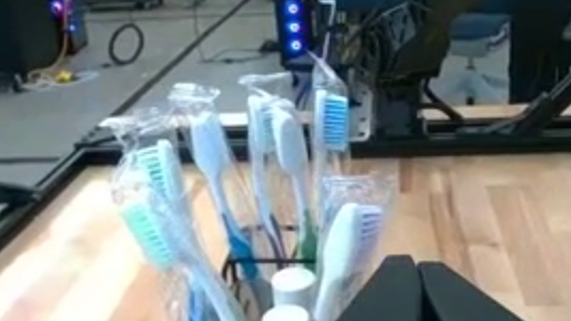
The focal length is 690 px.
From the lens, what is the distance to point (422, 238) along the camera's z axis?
583 millimetres

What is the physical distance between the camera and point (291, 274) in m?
0.364

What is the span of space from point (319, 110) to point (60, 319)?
29.8 centimetres

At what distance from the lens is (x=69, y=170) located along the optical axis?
76.7 cm

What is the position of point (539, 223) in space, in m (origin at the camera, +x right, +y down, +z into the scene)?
(0.223, 0.055, 0.586)

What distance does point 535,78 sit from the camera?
102.6 centimetres

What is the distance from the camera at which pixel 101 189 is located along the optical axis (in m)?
0.737

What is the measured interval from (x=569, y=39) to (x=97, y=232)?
2.324ft

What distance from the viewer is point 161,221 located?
0.255 meters

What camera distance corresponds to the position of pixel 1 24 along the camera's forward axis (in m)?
3.433

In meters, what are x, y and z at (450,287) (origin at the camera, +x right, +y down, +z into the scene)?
(0.022, 0.017, 0.092)

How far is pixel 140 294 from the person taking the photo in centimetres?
55.1

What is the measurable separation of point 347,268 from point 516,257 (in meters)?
0.339

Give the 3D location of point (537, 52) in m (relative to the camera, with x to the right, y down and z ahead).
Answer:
(0.380, -0.163, 1.009)

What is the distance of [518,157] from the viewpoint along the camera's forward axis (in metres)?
0.717
